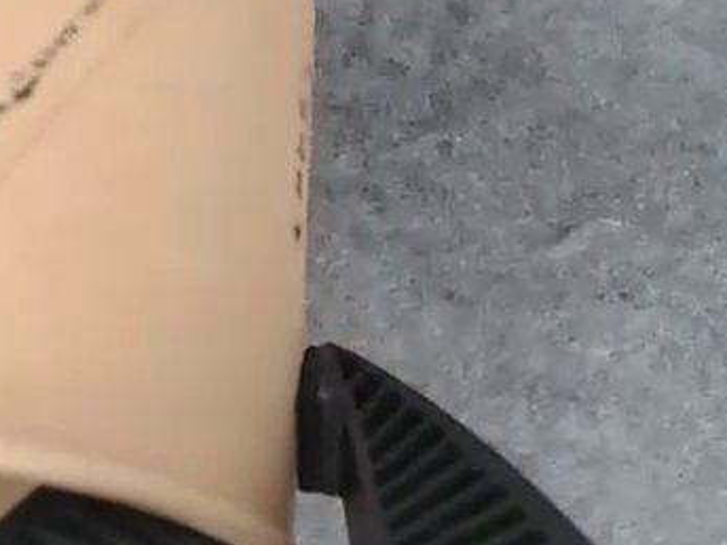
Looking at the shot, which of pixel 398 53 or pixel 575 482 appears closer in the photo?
pixel 398 53

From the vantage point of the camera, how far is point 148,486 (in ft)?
0.305

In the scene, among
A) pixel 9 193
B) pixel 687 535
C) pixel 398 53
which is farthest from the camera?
pixel 687 535

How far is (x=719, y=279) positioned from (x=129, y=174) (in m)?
0.233

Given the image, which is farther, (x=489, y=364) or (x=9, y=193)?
(x=489, y=364)

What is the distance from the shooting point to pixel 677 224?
287 mm

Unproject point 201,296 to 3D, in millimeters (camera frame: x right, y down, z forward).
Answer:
(-18, 3, 108)

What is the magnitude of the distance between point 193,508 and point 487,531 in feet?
0.097

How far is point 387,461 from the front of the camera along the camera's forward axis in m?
0.109

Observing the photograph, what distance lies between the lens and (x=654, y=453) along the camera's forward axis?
30.9cm

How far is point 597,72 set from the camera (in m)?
0.268

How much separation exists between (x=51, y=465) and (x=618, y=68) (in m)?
0.221

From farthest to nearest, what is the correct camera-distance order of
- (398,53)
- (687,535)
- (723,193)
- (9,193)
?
(687,535) > (723,193) > (398,53) > (9,193)

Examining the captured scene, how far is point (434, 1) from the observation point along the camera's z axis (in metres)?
0.253

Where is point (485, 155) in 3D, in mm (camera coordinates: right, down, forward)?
(35, -33, 268)

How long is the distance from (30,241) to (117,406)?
19 millimetres

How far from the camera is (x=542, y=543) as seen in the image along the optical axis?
95 mm

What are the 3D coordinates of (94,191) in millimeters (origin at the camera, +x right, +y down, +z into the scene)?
(-29, -9, 104)

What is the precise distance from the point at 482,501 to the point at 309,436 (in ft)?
0.098

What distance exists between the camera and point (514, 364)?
0.290 metres

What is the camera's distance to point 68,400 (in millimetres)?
92

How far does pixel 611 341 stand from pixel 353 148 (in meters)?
0.102

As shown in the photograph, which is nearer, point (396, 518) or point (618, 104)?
point (396, 518)
